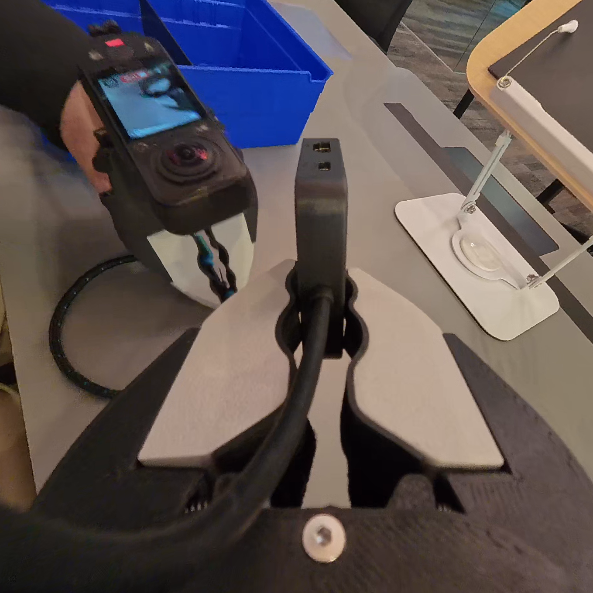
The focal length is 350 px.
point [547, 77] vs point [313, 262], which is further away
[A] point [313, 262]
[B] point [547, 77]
[B]
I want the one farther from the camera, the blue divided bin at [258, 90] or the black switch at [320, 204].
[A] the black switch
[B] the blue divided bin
[B]
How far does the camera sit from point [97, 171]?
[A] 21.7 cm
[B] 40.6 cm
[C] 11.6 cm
[A]
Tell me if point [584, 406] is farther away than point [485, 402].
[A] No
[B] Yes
[B]
